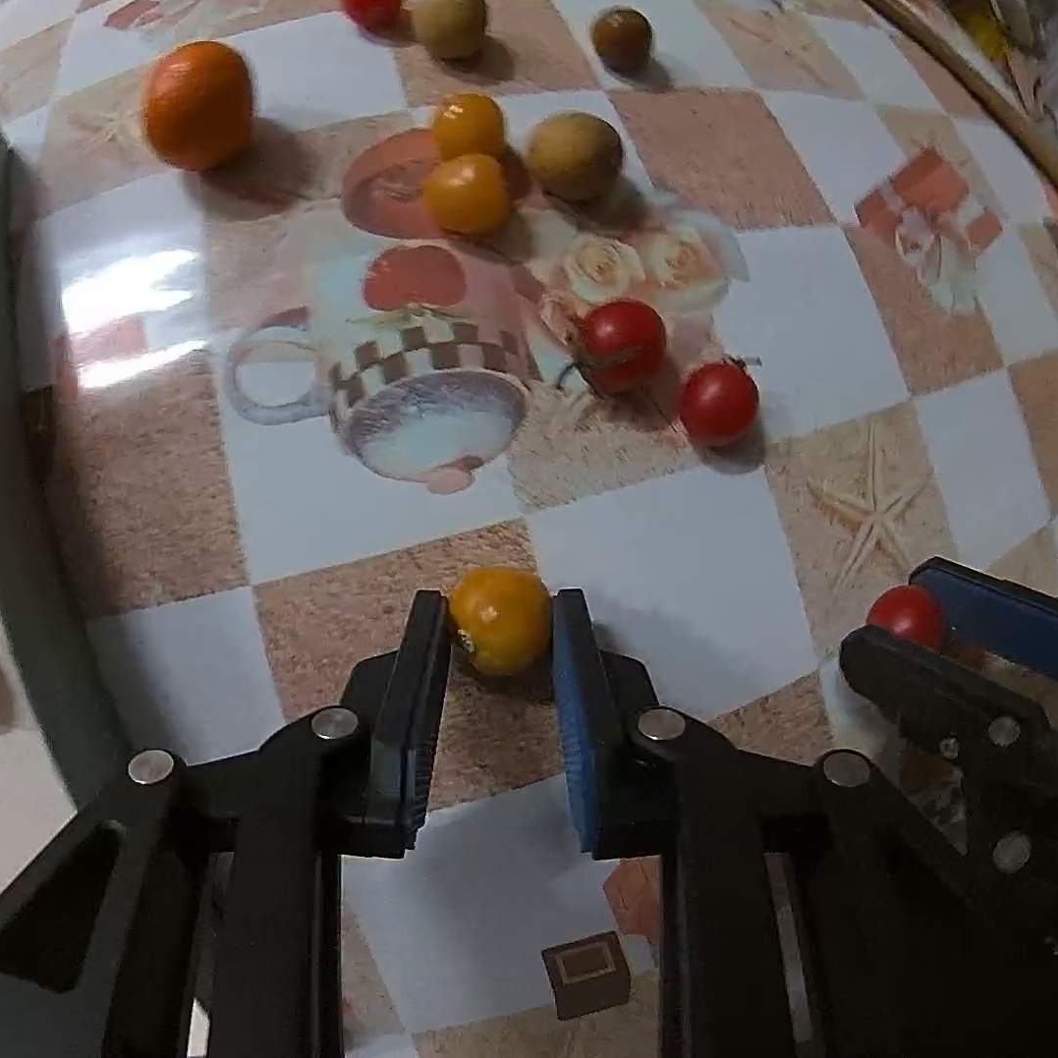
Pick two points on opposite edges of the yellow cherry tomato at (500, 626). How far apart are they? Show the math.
Real size ~ 2.3 cm
Edge pixels: (498, 566), (503, 679)
Apparent size = sqrt((503 - 498)**2 + (679 - 566)**2) = 113 px
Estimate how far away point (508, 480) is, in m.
0.142
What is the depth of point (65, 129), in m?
0.153
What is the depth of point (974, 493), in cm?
15.8
